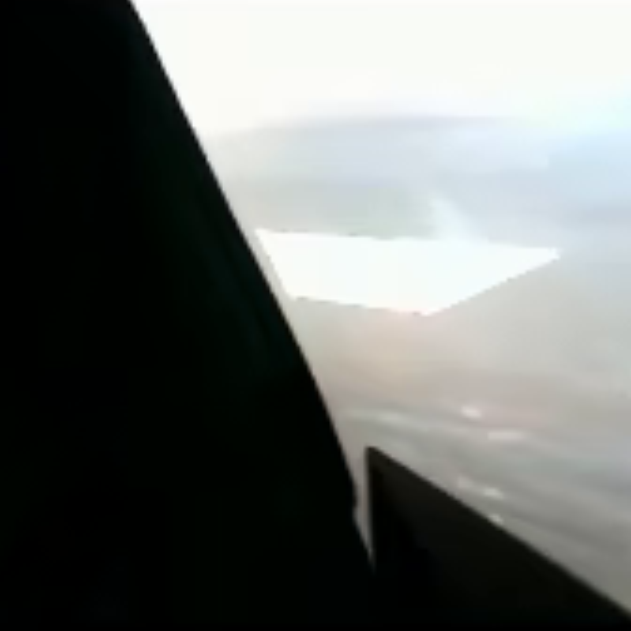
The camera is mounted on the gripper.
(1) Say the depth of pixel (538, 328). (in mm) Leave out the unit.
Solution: 151
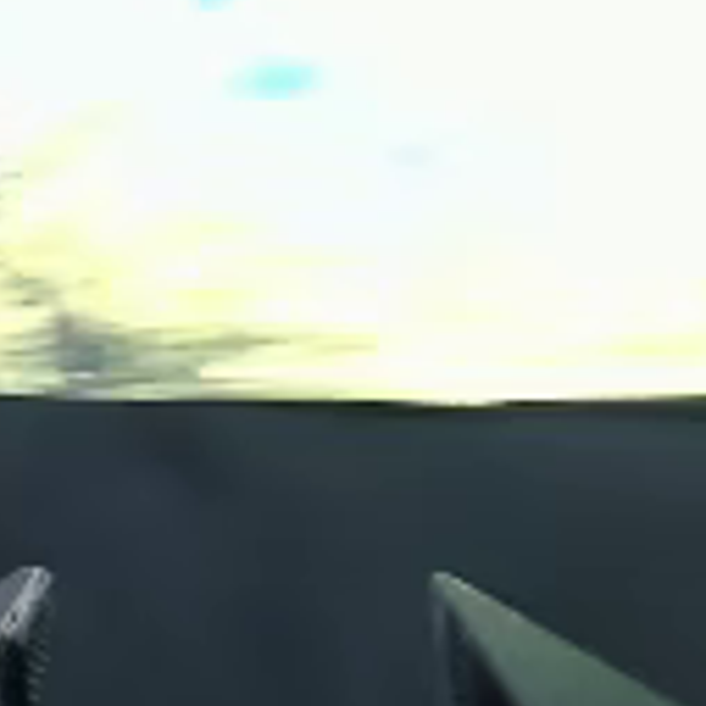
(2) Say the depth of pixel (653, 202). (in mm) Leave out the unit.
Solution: 331
